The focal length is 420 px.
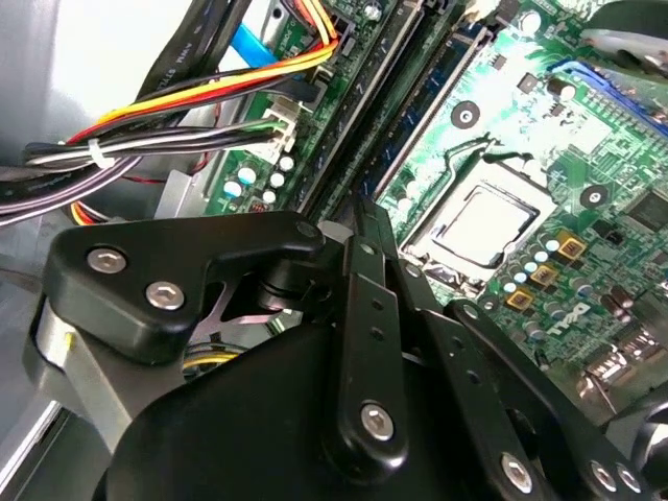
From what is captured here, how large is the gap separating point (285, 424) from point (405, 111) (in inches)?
5.11

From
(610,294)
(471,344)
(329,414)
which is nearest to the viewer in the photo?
(329,414)

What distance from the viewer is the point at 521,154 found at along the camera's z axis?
6.96 inches

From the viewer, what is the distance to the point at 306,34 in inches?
6.04

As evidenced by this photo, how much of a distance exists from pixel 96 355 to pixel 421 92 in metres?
0.136

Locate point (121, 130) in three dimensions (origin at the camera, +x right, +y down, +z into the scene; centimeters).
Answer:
(-6.4, -3.5, 12.5)

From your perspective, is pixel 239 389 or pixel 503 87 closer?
pixel 239 389

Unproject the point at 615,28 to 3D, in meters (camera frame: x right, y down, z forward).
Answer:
(0.082, -0.064, 0.119)

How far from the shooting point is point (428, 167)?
18.2 centimetres

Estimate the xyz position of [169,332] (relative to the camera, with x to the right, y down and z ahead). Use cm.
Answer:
(-2.7, 1.4, 6.7)

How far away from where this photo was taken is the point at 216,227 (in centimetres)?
9.6

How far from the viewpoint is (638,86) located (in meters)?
0.128

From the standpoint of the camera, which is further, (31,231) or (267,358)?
(31,231)

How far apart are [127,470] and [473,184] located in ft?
0.548

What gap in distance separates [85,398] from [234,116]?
0.136 m

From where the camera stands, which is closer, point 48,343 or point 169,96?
point 48,343

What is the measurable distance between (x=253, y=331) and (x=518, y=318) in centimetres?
15.3

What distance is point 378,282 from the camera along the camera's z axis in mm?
105

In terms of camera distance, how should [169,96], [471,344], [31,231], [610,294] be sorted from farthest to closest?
1. [610,294]
2. [31,231]
3. [169,96]
4. [471,344]

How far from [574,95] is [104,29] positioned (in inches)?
7.59

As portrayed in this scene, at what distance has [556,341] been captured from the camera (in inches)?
9.39

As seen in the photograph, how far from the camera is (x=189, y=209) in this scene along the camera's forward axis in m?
0.205

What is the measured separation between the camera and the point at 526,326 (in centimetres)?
23.1
